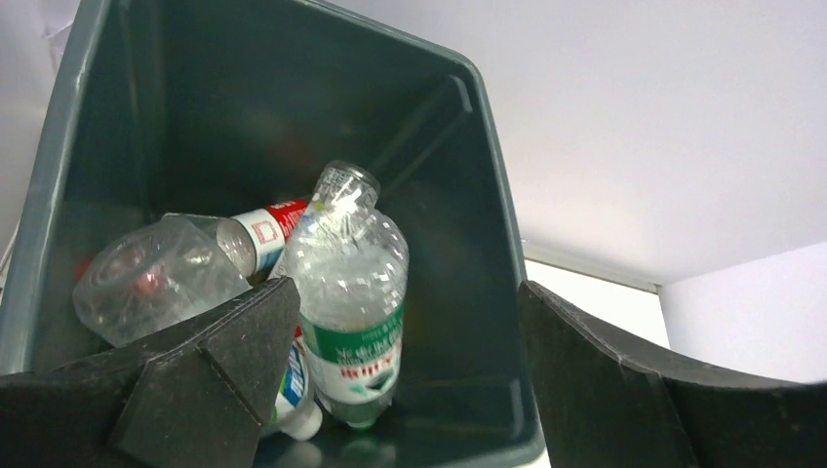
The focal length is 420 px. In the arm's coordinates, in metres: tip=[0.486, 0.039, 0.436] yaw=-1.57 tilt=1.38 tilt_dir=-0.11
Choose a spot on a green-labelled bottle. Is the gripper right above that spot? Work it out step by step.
Green-labelled bottle: pixel (353, 322)
Where the gripper would land: (318, 340)
Gap right in the image ≈ 0.012 m
Gap up in the image ≈ 0.007 m
Image right, in the arm's axes = (cos(yaw), sin(yaw)) = (cos(-1.57), sin(-1.57)) = (0.001, -1.000)
Image up, in the arm's axes = (-sin(yaw), cos(yaw)) = (1.000, 0.001)
Move = gap right × image right + gap up × image up = 0.012 × (0.001, -1.000) + 0.007 × (1.000, 0.001) = (0.007, -0.012) m
Target = tip + move = (0.486, 0.039) + (0.007, -0.012) = (0.493, 0.027) m
Distance to move = √(0.007² + (-0.012)²) = 0.014 m
Lined up (within 0.02 m)? 0.014 < 0.02, so yes
